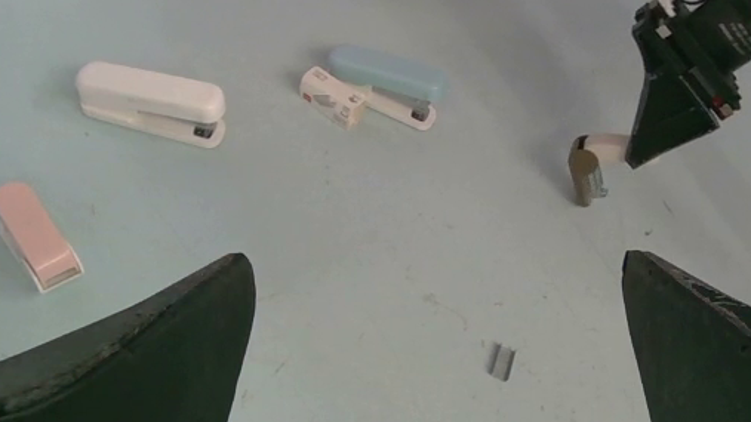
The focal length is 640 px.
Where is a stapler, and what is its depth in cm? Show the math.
Position in the image: (159, 104)
Opposite edges: (76, 83), (223, 119)
Apparent size = √((223 − 76)² + (119 − 83)²) = 151 px
Actual size ≈ 10.5 cm
Distance = focal length × actual size ÷ apparent size = 640 × 10.5 ÷ 151 = 44.5 cm
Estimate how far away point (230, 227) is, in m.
0.467
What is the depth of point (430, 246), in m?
0.514
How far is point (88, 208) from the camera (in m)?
0.440
